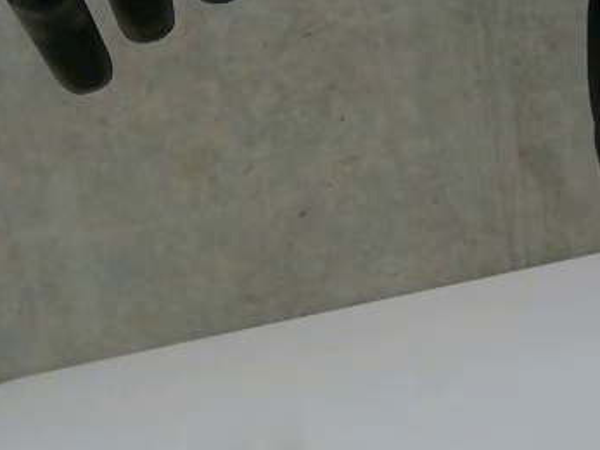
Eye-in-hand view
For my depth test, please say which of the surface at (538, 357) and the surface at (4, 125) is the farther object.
the surface at (4, 125)
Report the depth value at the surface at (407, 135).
0.645 metres
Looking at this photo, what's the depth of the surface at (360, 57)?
0.631 metres
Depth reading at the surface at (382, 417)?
0.432 metres
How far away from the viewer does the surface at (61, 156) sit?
0.635 metres
